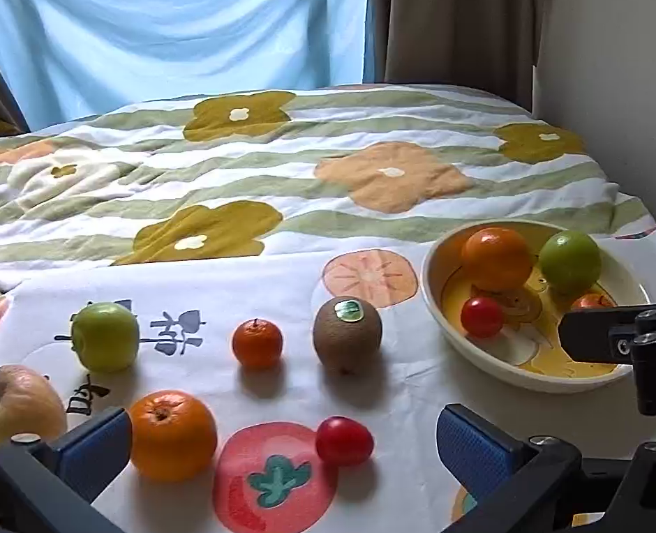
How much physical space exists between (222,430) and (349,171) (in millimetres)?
748

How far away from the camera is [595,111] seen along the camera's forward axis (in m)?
1.215

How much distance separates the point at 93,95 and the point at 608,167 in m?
1.575

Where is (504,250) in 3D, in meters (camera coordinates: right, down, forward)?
(0.140, -0.014, 0.398)

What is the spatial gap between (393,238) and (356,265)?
369 mm

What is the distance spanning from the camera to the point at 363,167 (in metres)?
1.017

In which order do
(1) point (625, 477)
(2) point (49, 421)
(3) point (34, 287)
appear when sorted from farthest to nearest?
(3) point (34, 287)
(2) point (49, 421)
(1) point (625, 477)

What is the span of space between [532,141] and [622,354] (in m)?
1.079

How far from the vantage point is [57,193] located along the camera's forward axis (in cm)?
99.1

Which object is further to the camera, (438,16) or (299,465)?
(438,16)

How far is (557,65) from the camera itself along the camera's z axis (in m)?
1.347

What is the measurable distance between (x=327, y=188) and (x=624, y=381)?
0.679 metres

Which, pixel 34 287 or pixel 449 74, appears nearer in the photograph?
pixel 34 287

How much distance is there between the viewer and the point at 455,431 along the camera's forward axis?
128 millimetres

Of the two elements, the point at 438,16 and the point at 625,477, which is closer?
the point at 625,477

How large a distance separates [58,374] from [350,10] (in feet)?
5.025

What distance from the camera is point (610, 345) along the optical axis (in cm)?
15.4

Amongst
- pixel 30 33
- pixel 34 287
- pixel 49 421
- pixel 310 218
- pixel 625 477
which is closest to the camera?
pixel 625 477

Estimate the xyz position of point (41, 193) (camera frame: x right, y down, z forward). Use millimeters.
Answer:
(-605, -163, 983)

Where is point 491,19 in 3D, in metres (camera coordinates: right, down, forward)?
(0.518, -0.768, 1.432)

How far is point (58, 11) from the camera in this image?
1364 millimetres

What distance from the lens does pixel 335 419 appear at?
0.304m

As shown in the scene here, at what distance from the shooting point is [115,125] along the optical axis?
1245 millimetres
